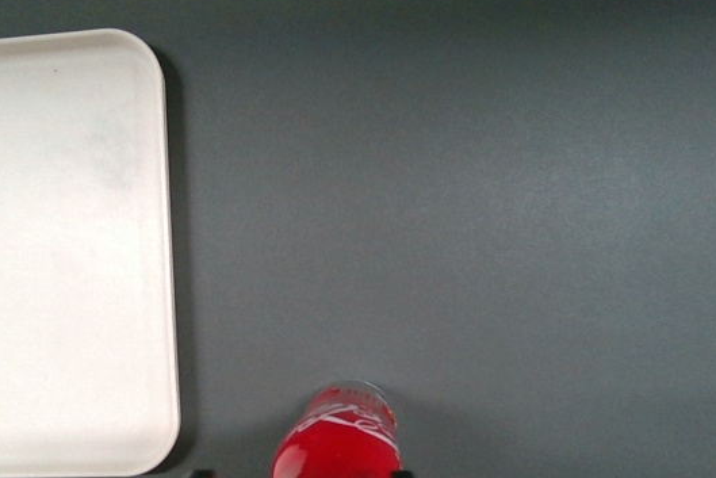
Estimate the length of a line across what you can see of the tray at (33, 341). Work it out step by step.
Physical span ≈ 27.3 cm
Opposite edges: (26, 37), (34, 475)
Apparent span = √((34 − 26)² + (475 − 37)²) = 438 px
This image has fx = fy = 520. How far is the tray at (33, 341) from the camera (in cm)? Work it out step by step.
Depth = focal length × physical span / apparent span = 520 × 27.3 / 438 = 32.4 cm
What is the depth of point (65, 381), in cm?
32.2
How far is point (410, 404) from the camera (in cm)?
30.7
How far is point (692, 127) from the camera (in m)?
0.292
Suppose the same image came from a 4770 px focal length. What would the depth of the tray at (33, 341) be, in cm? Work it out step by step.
Depth = focal length × physical span / apparent span = 4770 × 27.3 / 438 = 297.3 cm
